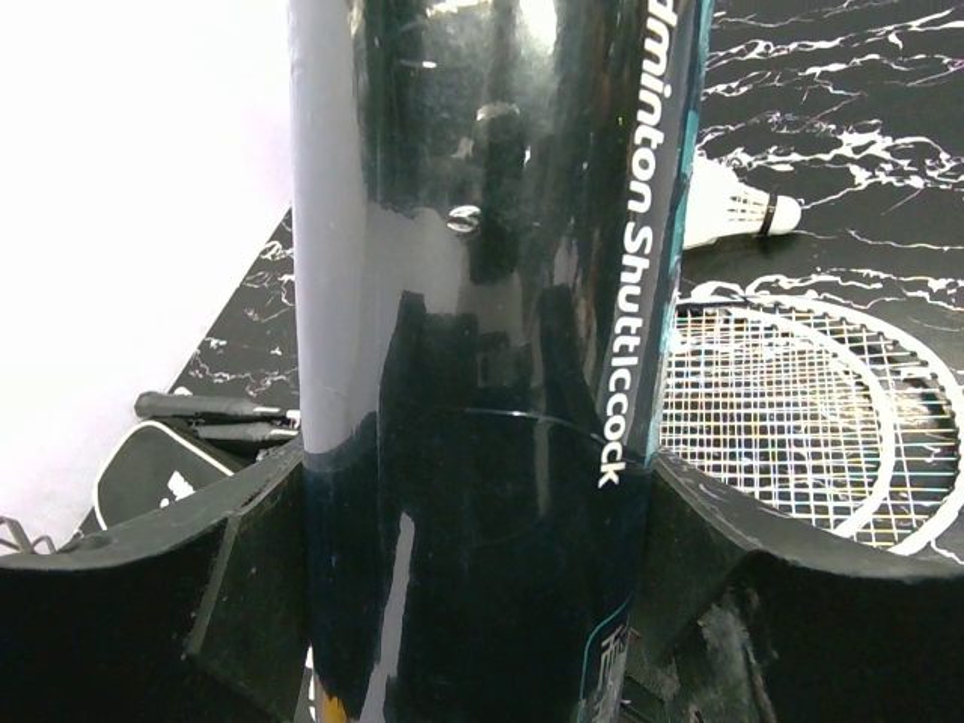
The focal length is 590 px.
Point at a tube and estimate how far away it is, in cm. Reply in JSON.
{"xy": [493, 149], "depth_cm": 7.2}
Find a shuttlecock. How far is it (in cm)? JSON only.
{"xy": [725, 207], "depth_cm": 41.5}
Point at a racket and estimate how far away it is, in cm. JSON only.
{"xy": [774, 380], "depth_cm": 37.2}
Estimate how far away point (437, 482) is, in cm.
8.4
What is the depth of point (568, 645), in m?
0.095
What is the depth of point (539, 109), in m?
0.071
